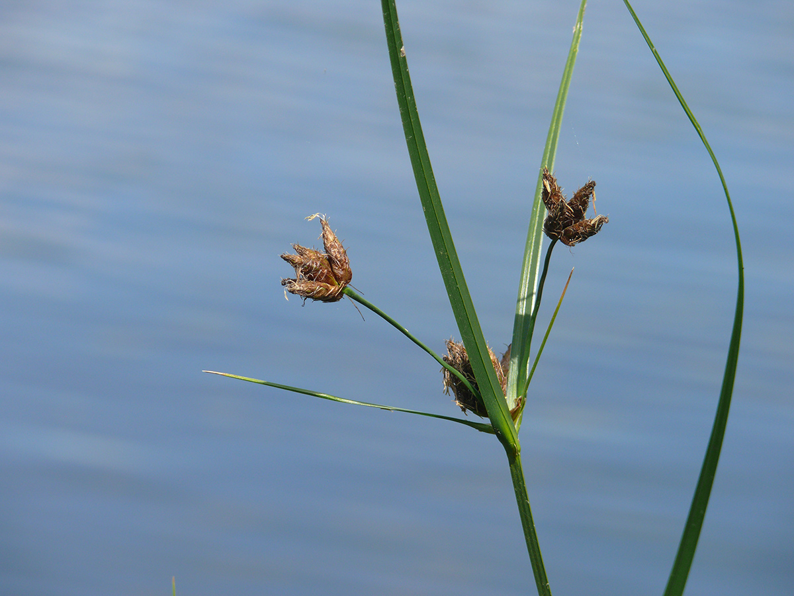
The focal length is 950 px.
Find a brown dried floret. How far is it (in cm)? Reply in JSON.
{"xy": [319, 269], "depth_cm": 21.3}
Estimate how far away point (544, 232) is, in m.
0.226
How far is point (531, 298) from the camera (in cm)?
21.1
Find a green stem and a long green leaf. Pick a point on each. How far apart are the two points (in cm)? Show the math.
Green stem: pixel (535, 314), depth: about 20.5 cm
Long green leaf: pixel (352, 401), depth: about 20.7 cm
Gap in the image plane: about 4.4 cm
Depth gap = 20.7 - 20.5 = 0.2 cm
Distance = sqrt(gap in the image plane^2 + depth gap^2) = sqrt(4.4^2 + 0.2^2) = 4.4 cm
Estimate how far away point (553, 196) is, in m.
0.221
